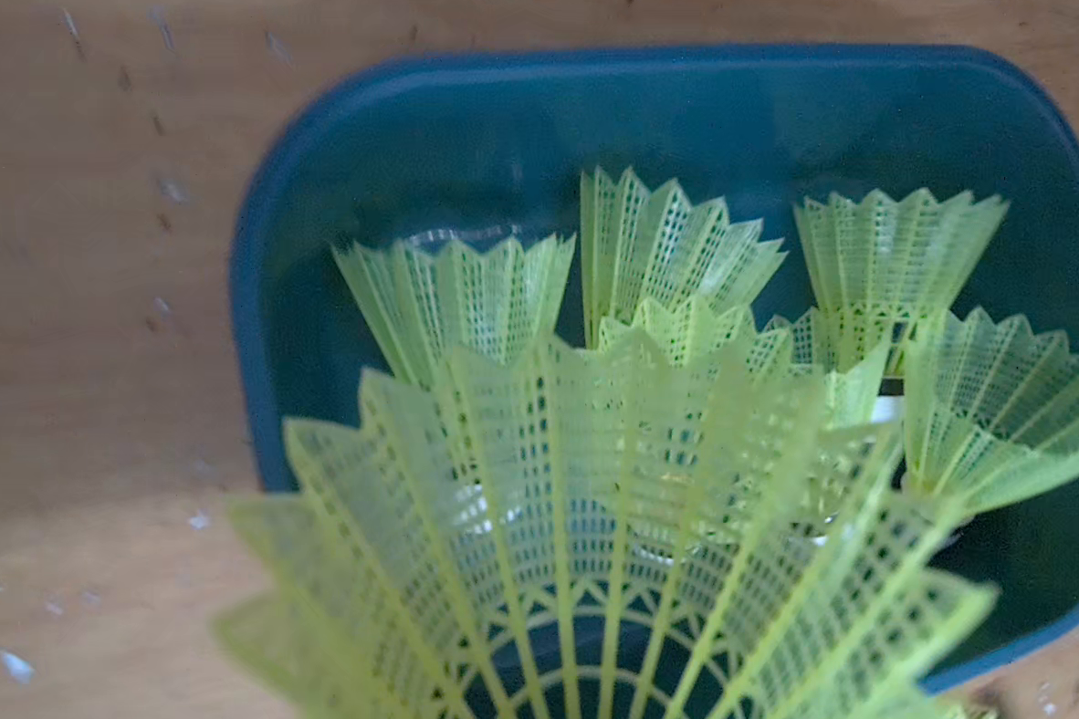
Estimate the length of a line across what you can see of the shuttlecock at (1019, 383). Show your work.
Real span ≈ 5.2 cm
Edges: (1018, 500), (1021, 316)
Span in the image = √((1021 − 1018)² + (500 − 316)²) = 184 px
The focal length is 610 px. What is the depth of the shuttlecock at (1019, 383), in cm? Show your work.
Distance from the camera = focal length × real span / span in the image = 610 × 5.2 / 184 = 17.2 cm
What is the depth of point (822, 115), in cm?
18.0
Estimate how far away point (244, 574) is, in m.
0.177
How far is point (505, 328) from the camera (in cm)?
17.8
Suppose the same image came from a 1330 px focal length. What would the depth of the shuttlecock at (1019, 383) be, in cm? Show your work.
Distance from the camera = focal length × real span / span in the image = 1330 × 5.2 / 184 = 37.6 cm
